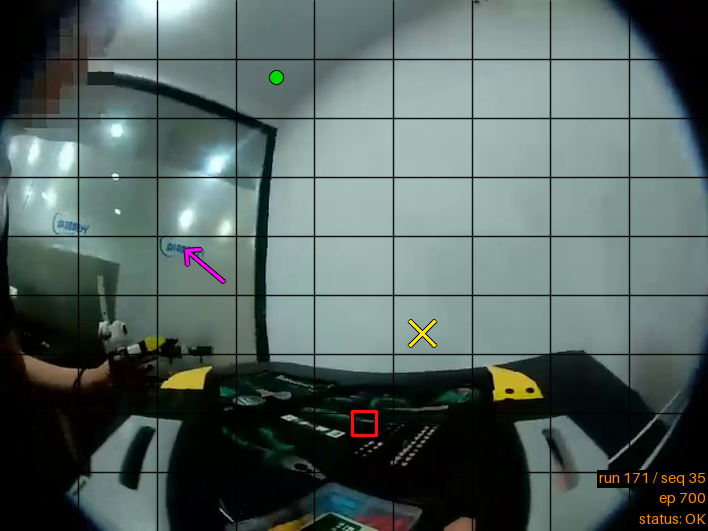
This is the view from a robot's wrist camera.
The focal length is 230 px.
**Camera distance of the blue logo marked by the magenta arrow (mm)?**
912

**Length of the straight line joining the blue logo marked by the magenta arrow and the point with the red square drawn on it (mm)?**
1078

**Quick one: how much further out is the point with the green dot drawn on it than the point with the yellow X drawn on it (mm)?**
480

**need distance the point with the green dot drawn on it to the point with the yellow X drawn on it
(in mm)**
1622

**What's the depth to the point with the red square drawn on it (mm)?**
229

